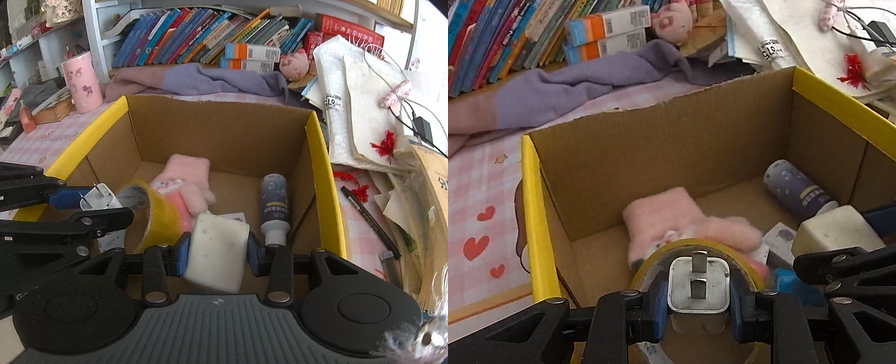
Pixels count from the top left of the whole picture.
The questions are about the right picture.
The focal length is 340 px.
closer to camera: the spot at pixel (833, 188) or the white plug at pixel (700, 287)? white plug at pixel (700, 287)
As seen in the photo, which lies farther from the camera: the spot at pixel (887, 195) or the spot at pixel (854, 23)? spot at pixel (854, 23)
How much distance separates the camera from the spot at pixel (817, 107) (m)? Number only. 0.259
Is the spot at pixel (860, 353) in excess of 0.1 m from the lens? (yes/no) no
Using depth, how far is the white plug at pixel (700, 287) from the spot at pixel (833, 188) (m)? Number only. 0.200
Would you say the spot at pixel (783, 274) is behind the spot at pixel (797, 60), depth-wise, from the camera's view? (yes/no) no
